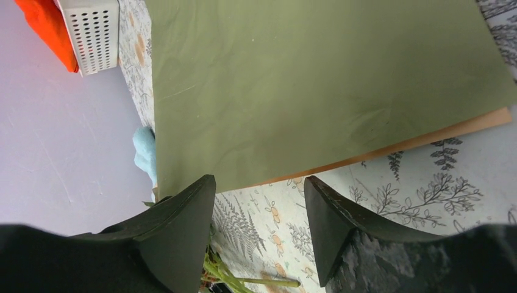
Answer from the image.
Operator: what's the forward distance to the paper at pixel column 300, row 82 from the fingertips along the tool axis
Robot: 1.7 inches
Operator: Work out how far left or right the paper at pixel column 300, row 82 is from the claw.
Robot: 0.9 inches right
